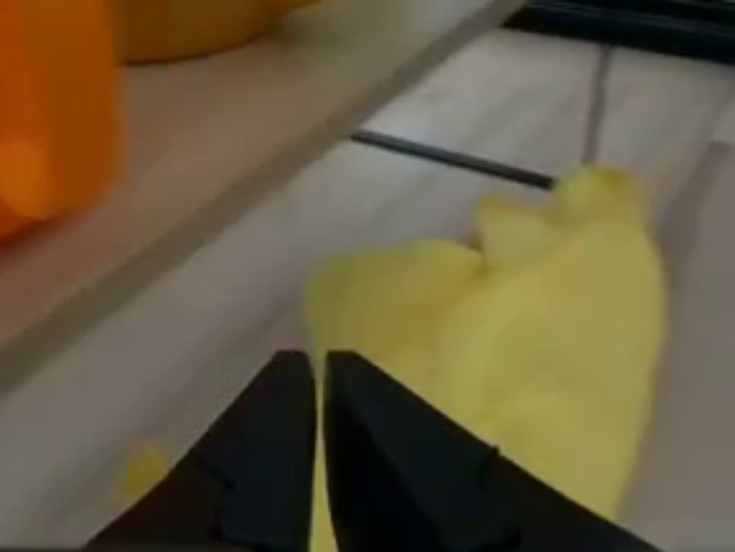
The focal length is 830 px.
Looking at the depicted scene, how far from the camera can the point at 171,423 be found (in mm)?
326

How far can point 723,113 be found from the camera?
541 mm

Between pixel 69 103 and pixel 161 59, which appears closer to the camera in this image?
pixel 69 103

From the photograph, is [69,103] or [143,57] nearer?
[69,103]

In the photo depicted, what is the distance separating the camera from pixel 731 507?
0.978 feet

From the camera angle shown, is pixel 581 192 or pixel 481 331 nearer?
pixel 481 331

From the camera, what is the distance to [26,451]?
312 mm

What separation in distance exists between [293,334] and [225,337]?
31 millimetres

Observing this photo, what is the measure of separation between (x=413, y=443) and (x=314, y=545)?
200 mm

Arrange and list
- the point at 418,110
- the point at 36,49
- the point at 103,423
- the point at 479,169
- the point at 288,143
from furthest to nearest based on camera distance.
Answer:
the point at 418,110, the point at 479,169, the point at 103,423, the point at 288,143, the point at 36,49

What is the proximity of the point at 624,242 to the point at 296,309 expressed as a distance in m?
0.15

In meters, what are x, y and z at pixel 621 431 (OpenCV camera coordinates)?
(0.088, 0.054, 0.305)

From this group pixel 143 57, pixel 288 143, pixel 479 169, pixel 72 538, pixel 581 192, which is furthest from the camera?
pixel 479 169

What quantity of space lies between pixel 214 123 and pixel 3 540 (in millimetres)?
176

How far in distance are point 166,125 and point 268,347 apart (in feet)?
0.56

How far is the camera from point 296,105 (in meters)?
0.22

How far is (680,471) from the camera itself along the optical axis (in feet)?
1.02

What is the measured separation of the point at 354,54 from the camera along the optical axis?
246mm

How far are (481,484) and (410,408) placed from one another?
18mm

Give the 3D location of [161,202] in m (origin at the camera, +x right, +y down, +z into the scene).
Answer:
(-0.046, -0.016, 0.180)

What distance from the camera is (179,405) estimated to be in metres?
0.33

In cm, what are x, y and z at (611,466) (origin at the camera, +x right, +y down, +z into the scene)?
(8.1, 6.4, 29.2)

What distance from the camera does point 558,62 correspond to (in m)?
0.62
